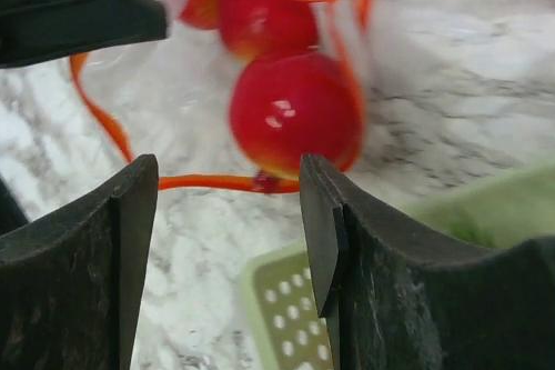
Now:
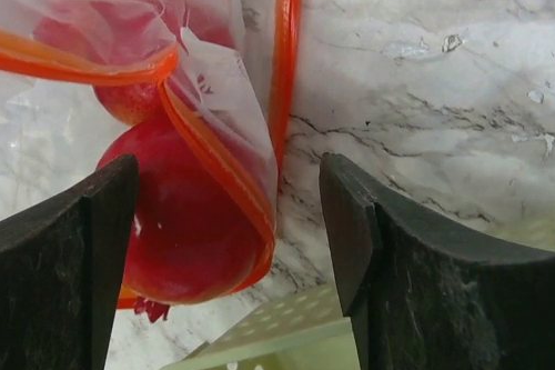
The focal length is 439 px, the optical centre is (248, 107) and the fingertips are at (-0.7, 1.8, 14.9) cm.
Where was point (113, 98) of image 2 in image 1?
[241, 34]
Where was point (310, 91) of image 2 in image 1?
[380, 65]
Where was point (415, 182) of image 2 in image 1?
[464, 139]
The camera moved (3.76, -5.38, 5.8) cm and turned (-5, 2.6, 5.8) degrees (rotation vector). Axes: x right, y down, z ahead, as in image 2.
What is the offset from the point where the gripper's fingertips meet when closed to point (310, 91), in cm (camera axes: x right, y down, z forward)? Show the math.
Same point in image 1: (380, 65)
Lens distortion: small
Without the rotation = (380, 65) rotated by (5, -2.6, -5.8) degrees = (353, 15)
Disparity in y = 15 - 91 = -76 px
Pixels from centre = 15 - 107 = -92 px
Depth = (focal length * move down - pixels from centre * move ahead) / disparity = (439 * (-5.38) - (-92) * 5.8) / (-76) = (-2361.82 - (-533.6)) / (-76) = -1828.22 / (-76) = 24.1 cm
Right of the camera = (x - centre x) * depth / focal length = (310 - 248) * 24.1 / 439 = 3.4 cm
Down from the camera = (y - centre y) * depth / focal length = (91 - 107) * 24.1 / 439 = -0.9 cm
From the fingertips = (right, down, depth) - fingertips = (3.4, -0.9, 24.1) - (-0.7, 1.8, 14.9) = (4.1, -2.7, 9.2) cm
Would the fingertips close on that exact spot? no
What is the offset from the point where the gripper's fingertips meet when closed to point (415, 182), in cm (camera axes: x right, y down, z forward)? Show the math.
Same point in image 1: (464, 139)
Lens distortion: small
Without the rotation = (464, 139) rotated by (5, -2.6, -5.8) degrees = (440, 80)
Disparity in y = 80 - 182 = -102 px
Pixels from centre = 80 - 107 = -27 px
Depth = (focal length * move down - pixels from centre * move ahead) / disparity = (439 * (-5.38) - (-27) * 5.8) / (-102) = (-2361.82 - (-156.6)) / (-102) = -2205.22 / (-102) = 21.6 cm
Right of the camera = (x - centre x) * depth / focal length = (415 - 248) * 21.6 / 439 = 8.2 cm
Down from the camera = (y - centre y) * depth / focal length = (182 - 107) * 21.6 / 439 = 3.7 cm
From the fingertips = (right, down, depth) - fingertips = (8.2, 3.7, 21.6) - (-0.7, 1.8, 14.9) = (8.9, 1.9, 6.7) cm
Would the fingertips close on that exact spot? no
